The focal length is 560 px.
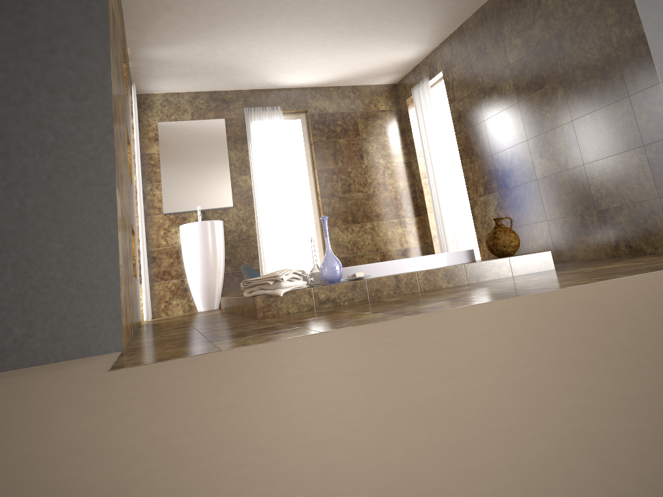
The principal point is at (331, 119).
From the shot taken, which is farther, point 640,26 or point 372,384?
point 640,26

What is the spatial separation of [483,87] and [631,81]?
1800 mm

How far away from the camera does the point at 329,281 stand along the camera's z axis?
10.9 ft

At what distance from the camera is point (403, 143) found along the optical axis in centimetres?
728

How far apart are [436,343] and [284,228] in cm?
533

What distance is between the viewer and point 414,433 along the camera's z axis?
0.63 meters

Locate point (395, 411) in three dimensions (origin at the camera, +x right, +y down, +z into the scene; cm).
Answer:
(8, 38, 74)

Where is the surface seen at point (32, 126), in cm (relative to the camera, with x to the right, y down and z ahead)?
(-133, 3, 249)

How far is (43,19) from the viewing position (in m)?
2.65

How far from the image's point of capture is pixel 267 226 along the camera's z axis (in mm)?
6425

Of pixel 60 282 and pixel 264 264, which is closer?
pixel 60 282

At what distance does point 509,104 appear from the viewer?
520 centimetres

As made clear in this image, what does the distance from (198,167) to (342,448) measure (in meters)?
6.03

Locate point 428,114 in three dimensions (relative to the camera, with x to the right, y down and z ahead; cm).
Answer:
(115, -6, 662)

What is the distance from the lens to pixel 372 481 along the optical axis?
0.51 metres

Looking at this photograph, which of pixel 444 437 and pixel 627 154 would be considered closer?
pixel 444 437

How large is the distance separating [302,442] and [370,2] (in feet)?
15.4

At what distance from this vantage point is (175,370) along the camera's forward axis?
4.84 ft

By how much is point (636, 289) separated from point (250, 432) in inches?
58.9

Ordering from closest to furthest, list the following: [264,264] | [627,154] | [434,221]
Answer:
[627,154]
[264,264]
[434,221]

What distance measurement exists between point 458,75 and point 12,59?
4469 mm

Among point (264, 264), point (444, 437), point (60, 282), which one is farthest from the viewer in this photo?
point (264, 264)

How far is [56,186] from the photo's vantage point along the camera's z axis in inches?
96.4
